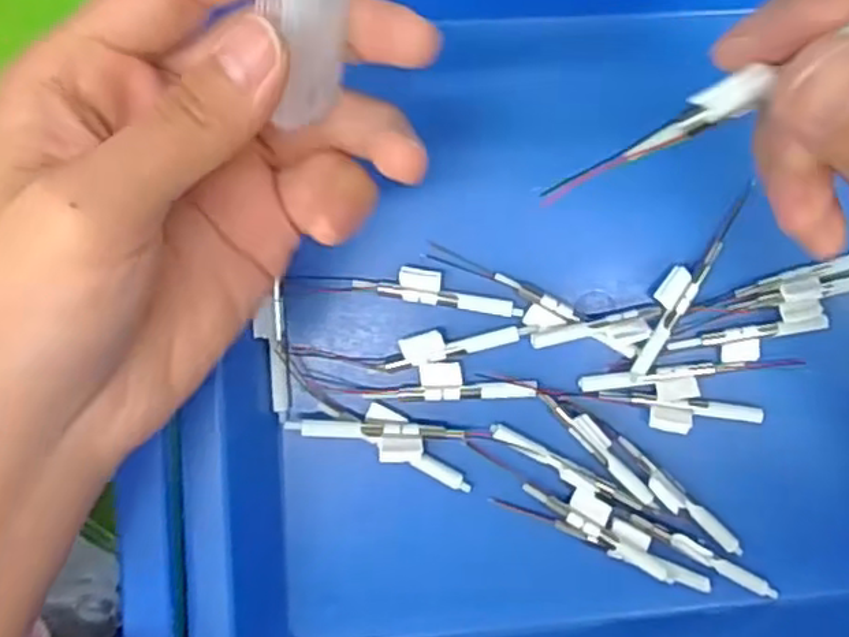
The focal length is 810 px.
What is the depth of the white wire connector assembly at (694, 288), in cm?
28.8
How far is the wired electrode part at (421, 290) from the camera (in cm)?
28.2
